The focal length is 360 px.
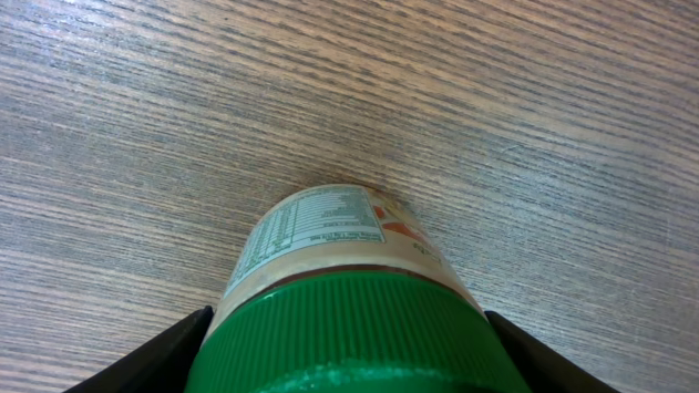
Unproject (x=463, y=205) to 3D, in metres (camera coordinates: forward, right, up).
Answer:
(0.130, 0.041, -0.003)

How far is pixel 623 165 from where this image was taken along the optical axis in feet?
0.428

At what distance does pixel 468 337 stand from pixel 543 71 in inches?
3.78

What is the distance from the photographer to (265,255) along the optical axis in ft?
0.273

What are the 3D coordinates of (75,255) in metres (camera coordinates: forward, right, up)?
(0.124, -0.096, -0.021)

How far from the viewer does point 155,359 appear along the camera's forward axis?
0.220 ft

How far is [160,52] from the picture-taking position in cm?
10.6

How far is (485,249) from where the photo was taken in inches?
5.36

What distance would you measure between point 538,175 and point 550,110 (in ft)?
0.075

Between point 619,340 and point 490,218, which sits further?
point 619,340

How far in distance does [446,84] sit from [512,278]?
0.080 metres

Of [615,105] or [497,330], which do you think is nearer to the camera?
[497,330]

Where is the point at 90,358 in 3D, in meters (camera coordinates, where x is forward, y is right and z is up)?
(0.137, -0.100, -0.063)

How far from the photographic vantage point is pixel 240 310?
0.227 ft

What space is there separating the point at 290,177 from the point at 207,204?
3.0 cm

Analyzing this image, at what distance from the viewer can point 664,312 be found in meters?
0.153

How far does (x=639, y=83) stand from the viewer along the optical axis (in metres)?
0.122

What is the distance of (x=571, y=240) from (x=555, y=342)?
4.8 centimetres

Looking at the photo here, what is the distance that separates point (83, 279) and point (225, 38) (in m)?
0.099

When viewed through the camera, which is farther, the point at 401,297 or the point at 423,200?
the point at 423,200

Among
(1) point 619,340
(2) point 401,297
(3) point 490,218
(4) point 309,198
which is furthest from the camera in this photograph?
(1) point 619,340

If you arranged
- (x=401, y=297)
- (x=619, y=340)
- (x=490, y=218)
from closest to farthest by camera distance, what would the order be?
(x=401, y=297), (x=490, y=218), (x=619, y=340)

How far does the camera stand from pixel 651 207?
13.7 centimetres
